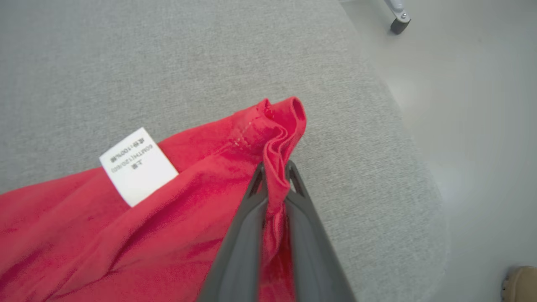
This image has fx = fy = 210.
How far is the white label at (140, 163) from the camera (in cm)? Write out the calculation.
True size ≈ 4.1 cm
Opposite edges: (113, 183), (161, 149)
Size in the image = √((161 − 113)² + (183 − 149)²) = 59 px
Distance from the camera = focal length × true size / size in the image = 210 × 4.1 / 59 = 14.6 cm
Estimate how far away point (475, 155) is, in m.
0.506
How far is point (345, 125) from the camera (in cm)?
17.8
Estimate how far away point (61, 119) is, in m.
0.164
